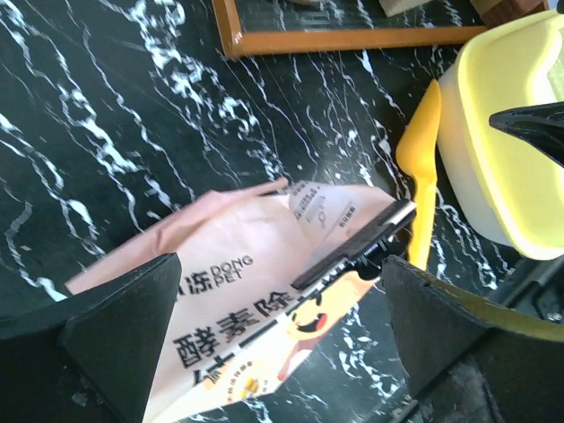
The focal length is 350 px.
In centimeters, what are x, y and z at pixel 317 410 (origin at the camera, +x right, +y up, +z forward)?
(4.0, -22.2, 38.4)

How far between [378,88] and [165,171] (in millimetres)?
286

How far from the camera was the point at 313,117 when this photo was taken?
41.3cm

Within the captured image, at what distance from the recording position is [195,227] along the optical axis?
243mm

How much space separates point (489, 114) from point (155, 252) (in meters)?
0.360

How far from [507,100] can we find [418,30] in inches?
6.48

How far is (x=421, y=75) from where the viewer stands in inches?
18.63

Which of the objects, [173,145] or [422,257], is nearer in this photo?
[173,145]

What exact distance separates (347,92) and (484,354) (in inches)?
15.83

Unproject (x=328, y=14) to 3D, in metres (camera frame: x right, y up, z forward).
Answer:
(0.058, 0.243, 0.431)

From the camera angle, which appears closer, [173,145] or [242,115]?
[173,145]

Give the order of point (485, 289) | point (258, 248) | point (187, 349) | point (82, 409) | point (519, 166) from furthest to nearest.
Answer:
1. point (485, 289)
2. point (519, 166)
3. point (258, 248)
4. point (187, 349)
5. point (82, 409)

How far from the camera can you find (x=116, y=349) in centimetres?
9.4

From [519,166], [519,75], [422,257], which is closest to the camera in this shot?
[519,75]

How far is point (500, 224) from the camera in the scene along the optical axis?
39.6 cm

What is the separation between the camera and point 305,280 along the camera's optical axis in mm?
235

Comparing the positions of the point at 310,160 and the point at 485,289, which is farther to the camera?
the point at 485,289

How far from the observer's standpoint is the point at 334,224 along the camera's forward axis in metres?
0.279

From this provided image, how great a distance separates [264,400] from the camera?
36.6cm

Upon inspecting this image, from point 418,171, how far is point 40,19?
0.418 meters

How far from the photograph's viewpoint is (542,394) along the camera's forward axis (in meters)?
0.059

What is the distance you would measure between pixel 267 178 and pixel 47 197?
21.1cm

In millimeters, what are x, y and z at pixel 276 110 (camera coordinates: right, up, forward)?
(-6, 115, 399)
